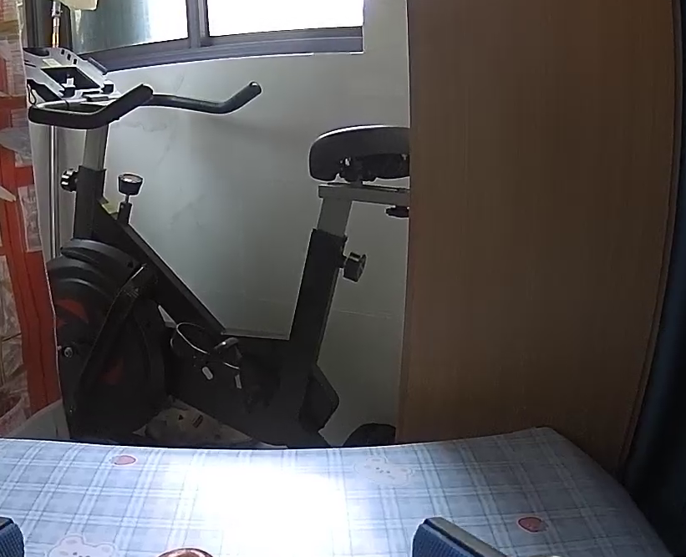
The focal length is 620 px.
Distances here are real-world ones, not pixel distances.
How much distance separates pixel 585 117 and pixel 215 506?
56.6 cm

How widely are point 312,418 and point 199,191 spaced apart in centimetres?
64.6

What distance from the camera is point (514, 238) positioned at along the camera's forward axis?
70.6cm

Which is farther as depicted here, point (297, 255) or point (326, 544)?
point (297, 255)

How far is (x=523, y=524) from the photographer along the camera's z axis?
554mm

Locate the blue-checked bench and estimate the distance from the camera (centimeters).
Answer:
(303,488), 60.9 centimeters

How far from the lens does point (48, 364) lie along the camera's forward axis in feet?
4.230

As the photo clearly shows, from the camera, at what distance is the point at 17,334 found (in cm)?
120.1

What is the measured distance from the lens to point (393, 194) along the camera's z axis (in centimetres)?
107.1

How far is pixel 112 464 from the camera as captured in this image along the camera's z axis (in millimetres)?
631

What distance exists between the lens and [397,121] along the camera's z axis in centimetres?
132.8

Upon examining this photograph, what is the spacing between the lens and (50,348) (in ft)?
4.239

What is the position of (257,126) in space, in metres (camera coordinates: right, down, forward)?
(-0.189, -0.359, 1.434)

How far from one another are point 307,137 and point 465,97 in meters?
0.758

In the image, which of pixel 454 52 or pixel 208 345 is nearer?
pixel 454 52

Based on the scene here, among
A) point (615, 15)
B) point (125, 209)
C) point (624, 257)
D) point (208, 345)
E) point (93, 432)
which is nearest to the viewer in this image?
point (615, 15)

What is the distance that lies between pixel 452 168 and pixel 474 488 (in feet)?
1.158

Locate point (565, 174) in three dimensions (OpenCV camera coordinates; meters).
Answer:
(0.251, -0.121, 0.666)
